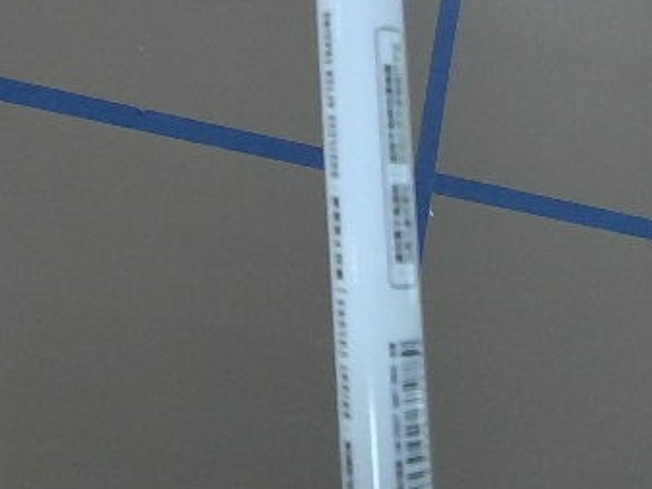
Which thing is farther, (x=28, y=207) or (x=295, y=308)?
(x=295, y=308)

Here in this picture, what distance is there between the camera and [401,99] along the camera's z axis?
0.499ft

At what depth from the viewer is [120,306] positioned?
384 mm

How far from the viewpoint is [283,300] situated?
1.314 ft

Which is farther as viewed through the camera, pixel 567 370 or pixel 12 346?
pixel 567 370

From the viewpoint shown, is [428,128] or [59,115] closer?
[59,115]

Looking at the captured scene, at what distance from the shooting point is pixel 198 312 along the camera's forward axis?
39.1cm

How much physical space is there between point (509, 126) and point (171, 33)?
16.7 cm

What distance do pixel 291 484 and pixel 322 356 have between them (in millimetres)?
55

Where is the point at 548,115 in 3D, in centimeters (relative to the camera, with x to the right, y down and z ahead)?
(10.9, -6.4, 43.7)

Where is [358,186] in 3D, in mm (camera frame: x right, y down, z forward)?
(5, -10, 149)

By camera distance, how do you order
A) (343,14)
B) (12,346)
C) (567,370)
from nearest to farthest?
(343,14), (12,346), (567,370)

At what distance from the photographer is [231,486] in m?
0.391

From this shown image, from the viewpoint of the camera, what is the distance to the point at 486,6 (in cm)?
43.2

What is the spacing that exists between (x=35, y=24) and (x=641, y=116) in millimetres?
294

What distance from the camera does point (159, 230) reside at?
389 millimetres

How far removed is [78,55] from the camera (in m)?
0.385

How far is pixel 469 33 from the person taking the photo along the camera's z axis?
42.9cm

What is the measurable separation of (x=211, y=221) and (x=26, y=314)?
3.37 inches

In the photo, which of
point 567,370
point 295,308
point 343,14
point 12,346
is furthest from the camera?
point 567,370

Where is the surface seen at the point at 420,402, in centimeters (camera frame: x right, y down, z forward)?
(1.6, 2.6, 15.2)

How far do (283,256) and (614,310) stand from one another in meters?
0.164

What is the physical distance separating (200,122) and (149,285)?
2.93 inches
